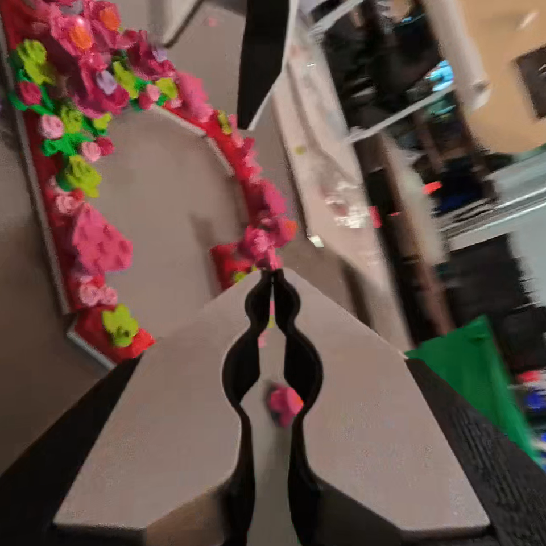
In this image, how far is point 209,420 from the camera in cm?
8.0

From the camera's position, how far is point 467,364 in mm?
312

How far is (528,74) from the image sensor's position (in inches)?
19.89

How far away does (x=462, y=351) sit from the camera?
33.1cm

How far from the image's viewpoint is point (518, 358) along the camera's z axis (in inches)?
124.12

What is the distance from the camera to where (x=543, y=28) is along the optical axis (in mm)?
502

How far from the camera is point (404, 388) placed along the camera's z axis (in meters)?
0.086

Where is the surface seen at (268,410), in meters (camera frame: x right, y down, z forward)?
(-0.002, 0.076, 0.238)

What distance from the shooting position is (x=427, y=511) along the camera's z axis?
0.207ft

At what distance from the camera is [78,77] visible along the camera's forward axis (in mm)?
160
